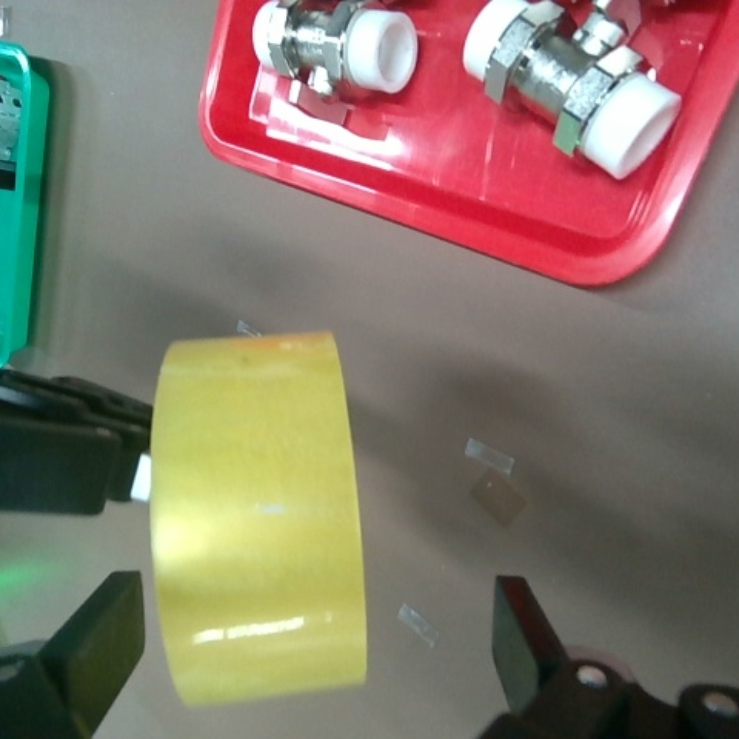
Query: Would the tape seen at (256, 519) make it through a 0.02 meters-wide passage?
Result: Nope.
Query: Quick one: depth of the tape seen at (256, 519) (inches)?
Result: Estimated at 6.1 inches.
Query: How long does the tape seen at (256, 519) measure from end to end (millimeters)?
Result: Roughly 106 millimeters.
